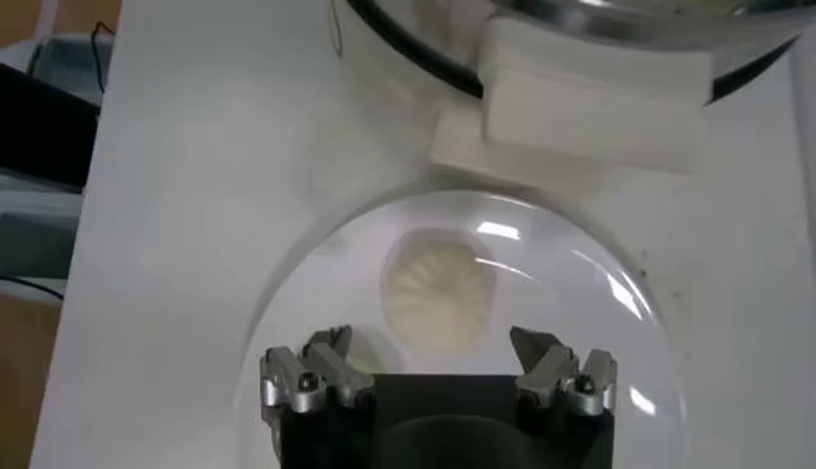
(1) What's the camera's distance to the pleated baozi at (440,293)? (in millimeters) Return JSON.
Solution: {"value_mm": 322}
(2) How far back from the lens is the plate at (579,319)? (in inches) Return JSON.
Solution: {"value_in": 12.7}
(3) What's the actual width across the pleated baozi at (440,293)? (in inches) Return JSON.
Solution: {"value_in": 3.3}
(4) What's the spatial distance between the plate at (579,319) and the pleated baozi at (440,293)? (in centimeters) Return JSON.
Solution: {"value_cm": 10.8}
